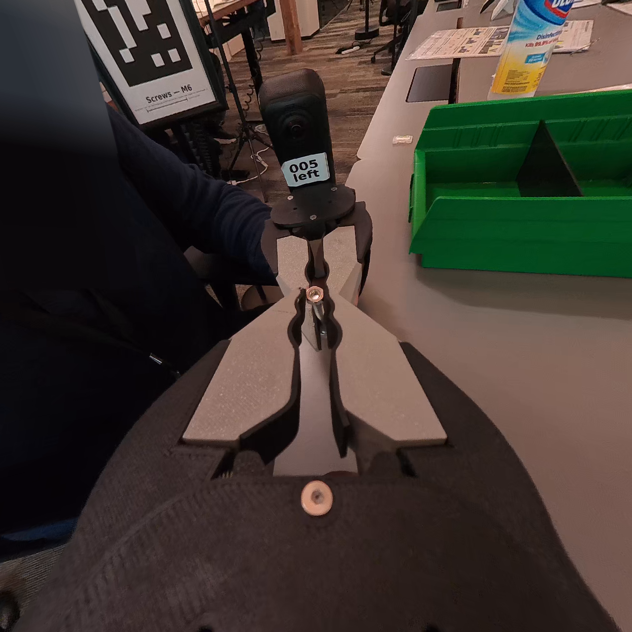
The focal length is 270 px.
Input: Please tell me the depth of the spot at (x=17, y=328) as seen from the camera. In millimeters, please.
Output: 211
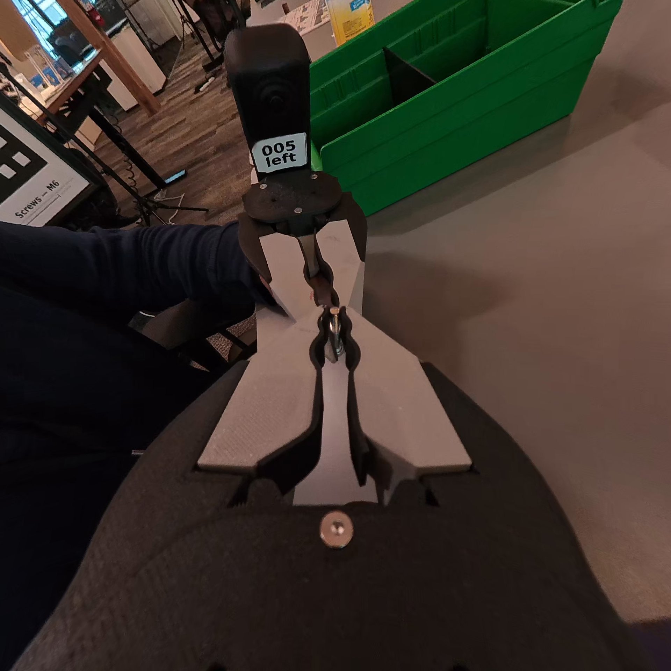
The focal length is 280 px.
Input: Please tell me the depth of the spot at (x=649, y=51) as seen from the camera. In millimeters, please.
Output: 312
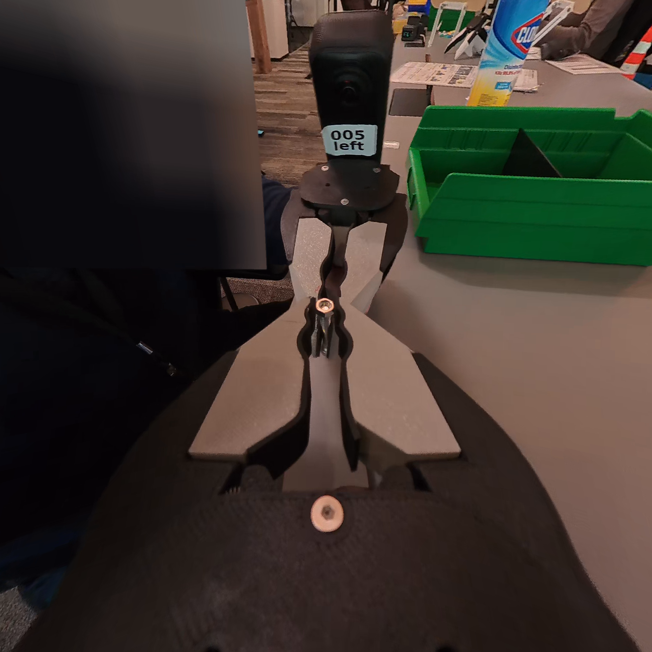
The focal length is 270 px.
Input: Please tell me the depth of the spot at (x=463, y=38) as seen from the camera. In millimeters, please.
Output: 1072
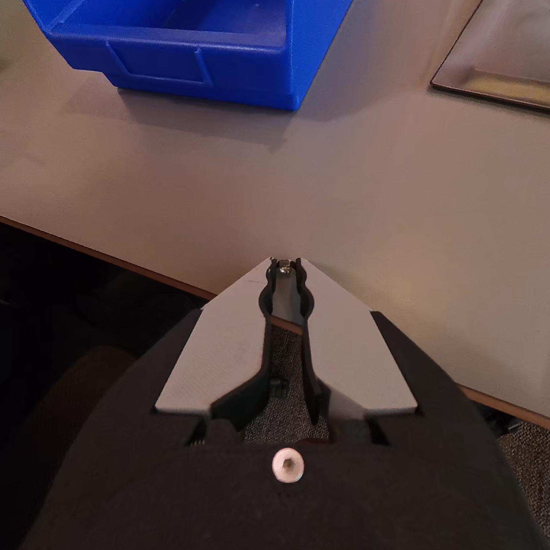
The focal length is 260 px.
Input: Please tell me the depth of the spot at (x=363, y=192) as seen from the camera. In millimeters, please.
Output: 171
